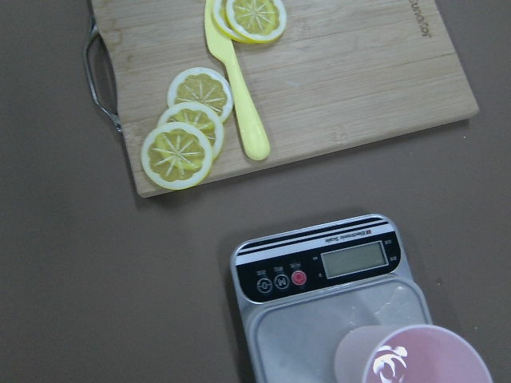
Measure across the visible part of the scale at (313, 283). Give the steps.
Actual span ≈ 14.0 cm
Opposite edges: (243, 322), (415, 284)
Span in pixels = √((415 - 243)² + (322 - 284)²) = 176 px
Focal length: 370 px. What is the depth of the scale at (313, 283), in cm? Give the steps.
Distance = focal length × actual span / span in pixels = 370 × 14.0 / 176 = 29.4 cm
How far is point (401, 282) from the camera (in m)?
0.296
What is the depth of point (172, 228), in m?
0.324
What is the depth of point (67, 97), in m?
0.339
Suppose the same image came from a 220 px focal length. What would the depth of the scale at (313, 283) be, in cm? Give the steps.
Distance = focal length × actual span / span in pixels = 220 × 14.0 / 176 = 17.5 cm
